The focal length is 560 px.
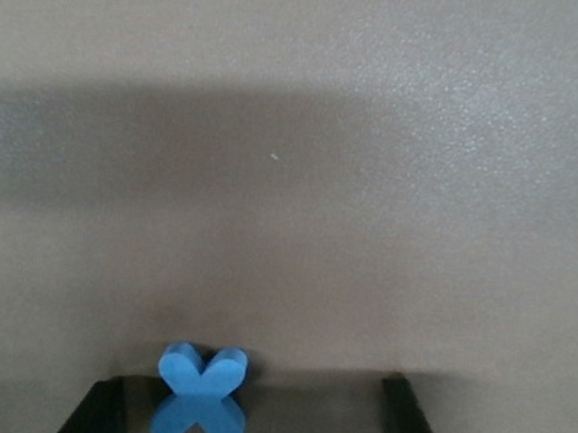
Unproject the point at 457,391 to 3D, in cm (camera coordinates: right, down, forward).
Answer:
(4.5, 4.7, 15.3)

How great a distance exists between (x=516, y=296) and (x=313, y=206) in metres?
0.06

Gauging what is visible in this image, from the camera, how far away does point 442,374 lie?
152mm

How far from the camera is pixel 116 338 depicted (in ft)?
0.50

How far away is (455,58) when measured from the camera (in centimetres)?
14.0

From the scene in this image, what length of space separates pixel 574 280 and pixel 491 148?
42 millimetres

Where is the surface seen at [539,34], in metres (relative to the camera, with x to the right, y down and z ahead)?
(0.063, -0.046, 0.139)

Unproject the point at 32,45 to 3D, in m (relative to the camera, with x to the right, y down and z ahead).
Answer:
(-0.065, -0.044, 0.141)

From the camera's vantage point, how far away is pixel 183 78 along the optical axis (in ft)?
0.47

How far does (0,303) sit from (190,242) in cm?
5.4

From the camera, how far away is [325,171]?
14.5 cm

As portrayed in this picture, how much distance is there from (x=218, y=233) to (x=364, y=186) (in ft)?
0.13

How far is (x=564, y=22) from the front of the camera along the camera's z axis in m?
0.14

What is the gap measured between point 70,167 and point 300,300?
2.74 inches

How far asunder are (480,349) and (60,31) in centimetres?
13.8

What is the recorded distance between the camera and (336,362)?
152mm

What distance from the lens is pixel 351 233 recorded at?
0.482 ft

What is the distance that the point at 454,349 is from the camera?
151 millimetres
